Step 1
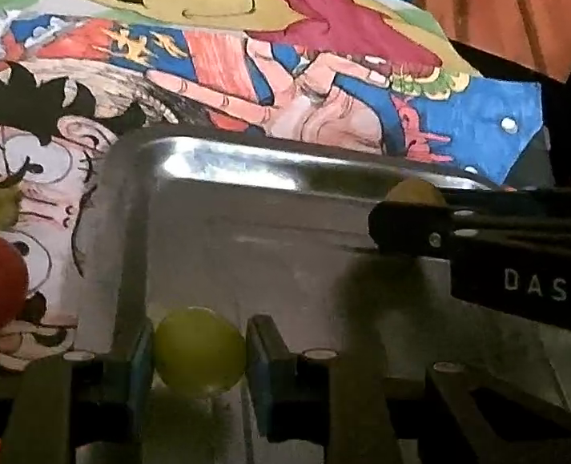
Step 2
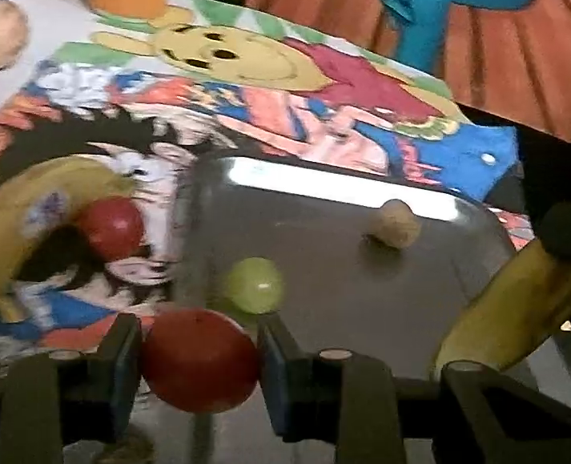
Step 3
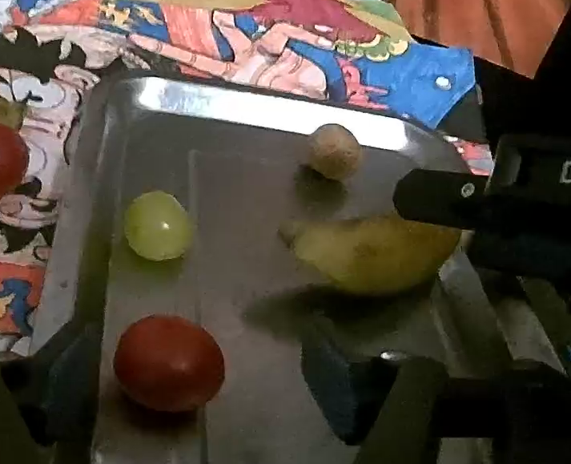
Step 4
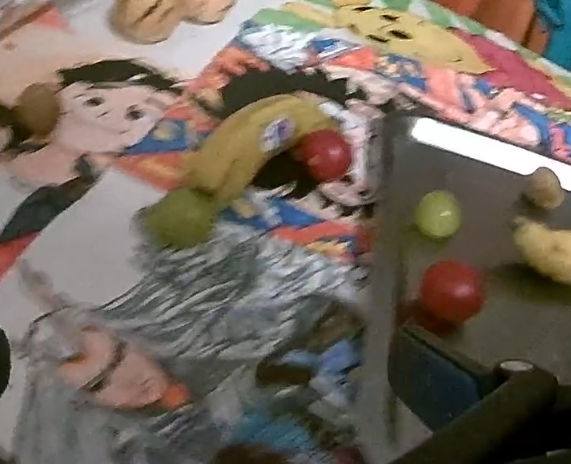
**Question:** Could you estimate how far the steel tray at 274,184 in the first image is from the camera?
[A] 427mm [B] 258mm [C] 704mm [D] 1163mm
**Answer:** [B] 258mm

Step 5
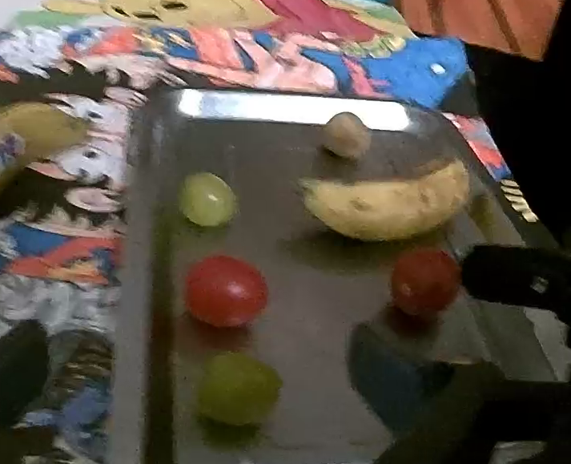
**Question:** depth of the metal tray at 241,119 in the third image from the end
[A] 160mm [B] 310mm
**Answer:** [B] 310mm

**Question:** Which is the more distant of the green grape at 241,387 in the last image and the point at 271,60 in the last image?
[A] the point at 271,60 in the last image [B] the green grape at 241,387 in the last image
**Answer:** [A] the point at 271,60 in the last image

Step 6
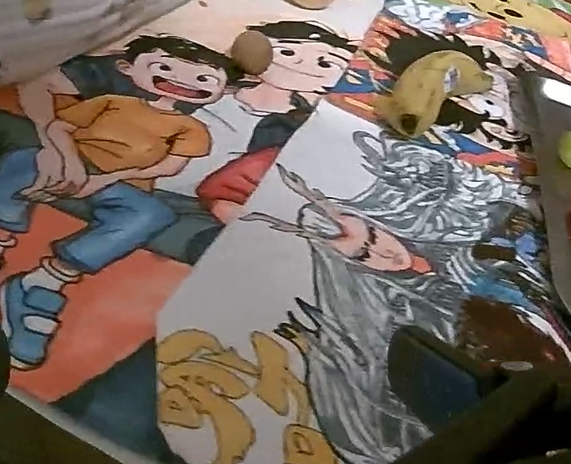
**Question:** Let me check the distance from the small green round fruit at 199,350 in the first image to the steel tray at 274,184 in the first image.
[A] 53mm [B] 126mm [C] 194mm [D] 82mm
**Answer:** [B] 126mm

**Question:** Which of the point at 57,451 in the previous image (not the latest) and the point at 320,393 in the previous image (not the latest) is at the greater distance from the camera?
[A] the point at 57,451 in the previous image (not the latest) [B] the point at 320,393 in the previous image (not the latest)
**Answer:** [B] the point at 320,393 in the previous image (not the latest)

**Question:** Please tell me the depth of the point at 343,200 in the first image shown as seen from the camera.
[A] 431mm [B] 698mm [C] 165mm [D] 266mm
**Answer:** [D] 266mm

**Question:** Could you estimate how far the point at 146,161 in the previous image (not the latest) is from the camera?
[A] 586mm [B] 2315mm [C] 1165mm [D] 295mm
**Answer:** [D] 295mm

